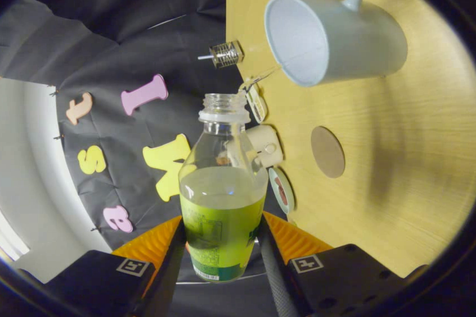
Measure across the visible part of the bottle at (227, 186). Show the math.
Real span ≈ 5.5 cm
Edge pixels: (180, 190), (267, 183)
Apparent span = √((267 - 180)² + (190 - 183)²) = 87 px
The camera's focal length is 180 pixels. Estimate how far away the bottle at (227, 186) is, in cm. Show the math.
Distance from the camera = focal length × real span / apparent span = 180 × 5.5 / 87 = 11.4 cm
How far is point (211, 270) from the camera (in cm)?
11.6
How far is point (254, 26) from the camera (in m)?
0.351
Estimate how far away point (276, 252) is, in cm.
8.0
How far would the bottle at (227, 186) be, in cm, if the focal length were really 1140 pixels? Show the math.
Distance from the camera = focal length × real span / apparent span = 1140 × 5.5 / 87 = 72.1 cm
